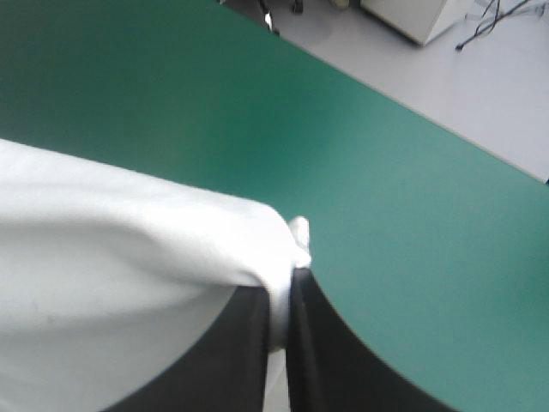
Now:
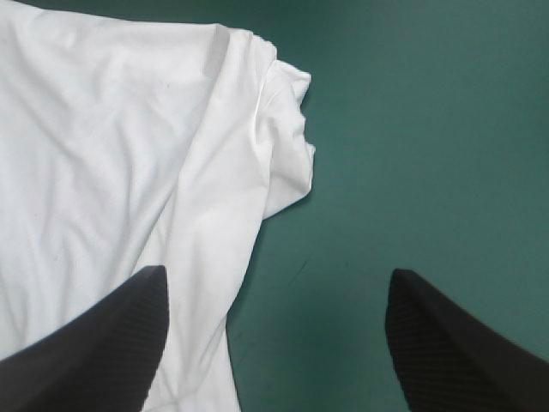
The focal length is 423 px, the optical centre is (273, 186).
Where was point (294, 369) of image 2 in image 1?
out of view
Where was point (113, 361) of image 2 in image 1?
on the gripper
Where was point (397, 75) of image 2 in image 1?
[421, 222]
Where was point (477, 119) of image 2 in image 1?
[474, 270]
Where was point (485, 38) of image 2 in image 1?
[483, 215]
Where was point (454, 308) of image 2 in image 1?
on the gripper
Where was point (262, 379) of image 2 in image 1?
out of view
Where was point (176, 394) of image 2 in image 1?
out of view
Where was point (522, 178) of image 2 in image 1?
[502, 320]
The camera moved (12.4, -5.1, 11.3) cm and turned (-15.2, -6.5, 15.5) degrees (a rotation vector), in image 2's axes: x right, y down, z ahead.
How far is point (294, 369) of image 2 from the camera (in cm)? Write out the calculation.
Match in image 1: out of view, so can't triangulate
Estimated depth ≈ 35.1 cm
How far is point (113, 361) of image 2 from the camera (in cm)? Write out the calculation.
Match in image 1: it moves with the camera, so can't triangulate
Estimated depth ≈ 8.5 cm
